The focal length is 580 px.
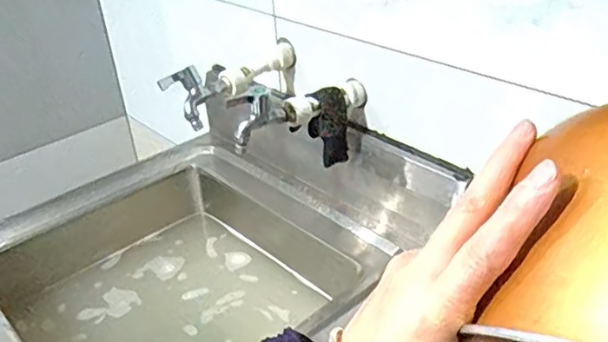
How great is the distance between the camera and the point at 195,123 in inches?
34.54

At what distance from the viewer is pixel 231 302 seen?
3.070 feet

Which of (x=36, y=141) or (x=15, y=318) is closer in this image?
(x=15, y=318)

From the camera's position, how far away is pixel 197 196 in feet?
3.82

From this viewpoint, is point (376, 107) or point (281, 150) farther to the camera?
point (281, 150)

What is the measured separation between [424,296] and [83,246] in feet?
2.92

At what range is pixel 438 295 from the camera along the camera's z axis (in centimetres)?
24.6

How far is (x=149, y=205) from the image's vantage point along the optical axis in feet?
3.58

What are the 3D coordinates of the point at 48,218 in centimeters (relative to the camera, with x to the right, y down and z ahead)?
(-43.8, 8.1, 98.9)

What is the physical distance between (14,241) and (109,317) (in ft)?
0.65

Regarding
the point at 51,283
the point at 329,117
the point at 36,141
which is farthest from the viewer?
the point at 36,141

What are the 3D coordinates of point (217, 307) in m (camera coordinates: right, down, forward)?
(-0.138, 0.219, 0.926)

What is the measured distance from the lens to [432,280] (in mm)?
253

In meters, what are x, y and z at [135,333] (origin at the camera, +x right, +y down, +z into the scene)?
(-0.268, 0.260, 0.922)

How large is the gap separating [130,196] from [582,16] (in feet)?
2.63

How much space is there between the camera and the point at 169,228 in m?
1.13

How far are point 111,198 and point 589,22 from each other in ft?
2.69

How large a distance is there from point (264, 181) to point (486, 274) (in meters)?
0.82

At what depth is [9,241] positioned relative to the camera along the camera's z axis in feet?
3.08

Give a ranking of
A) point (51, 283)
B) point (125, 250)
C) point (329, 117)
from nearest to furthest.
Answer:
point (329, 117)
point (51, 283)
point (125, 250)

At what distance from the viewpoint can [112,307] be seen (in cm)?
95.7

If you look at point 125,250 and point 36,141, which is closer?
point 125,250

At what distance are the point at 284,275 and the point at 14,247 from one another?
0.45m
